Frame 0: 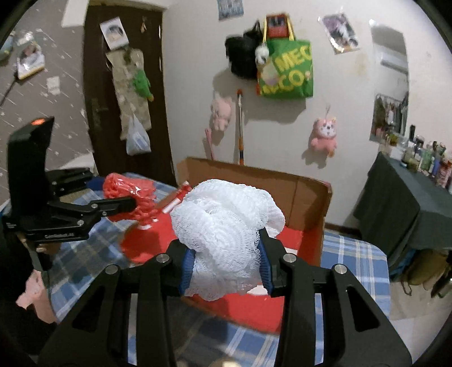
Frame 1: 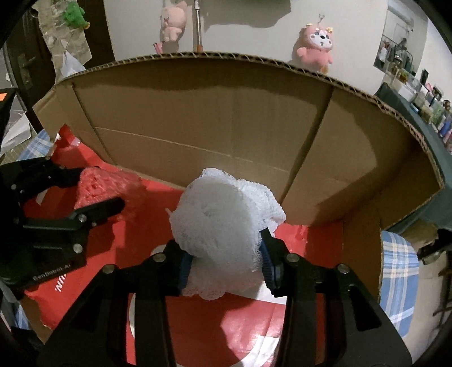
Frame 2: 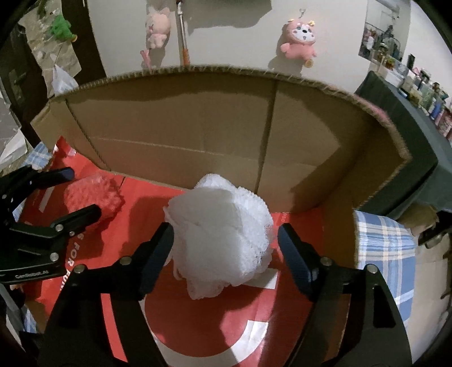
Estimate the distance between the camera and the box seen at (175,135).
131mm.
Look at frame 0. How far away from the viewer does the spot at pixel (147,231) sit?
358mm.
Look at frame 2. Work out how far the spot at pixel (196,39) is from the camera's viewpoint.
735mm.
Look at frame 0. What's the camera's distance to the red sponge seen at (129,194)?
175mm.
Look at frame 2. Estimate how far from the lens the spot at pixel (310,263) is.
70mm.
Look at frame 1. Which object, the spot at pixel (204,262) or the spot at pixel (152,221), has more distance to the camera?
The spot at pixel (152,221).
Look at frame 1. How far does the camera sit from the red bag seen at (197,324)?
111mm.
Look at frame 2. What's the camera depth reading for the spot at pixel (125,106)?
116mm.
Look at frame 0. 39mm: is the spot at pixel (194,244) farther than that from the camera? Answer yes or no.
Yes.
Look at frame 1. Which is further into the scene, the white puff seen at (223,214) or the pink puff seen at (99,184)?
The pink puff.
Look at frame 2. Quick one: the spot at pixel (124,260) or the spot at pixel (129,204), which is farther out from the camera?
The spot at pixel (129,204).
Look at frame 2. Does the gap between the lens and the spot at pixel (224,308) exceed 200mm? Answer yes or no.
No.
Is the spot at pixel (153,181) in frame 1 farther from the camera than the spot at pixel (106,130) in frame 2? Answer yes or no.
Yes.
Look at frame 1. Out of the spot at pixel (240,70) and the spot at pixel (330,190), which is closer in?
The spot at pixel (240,70).
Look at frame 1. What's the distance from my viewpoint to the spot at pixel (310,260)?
141mm.
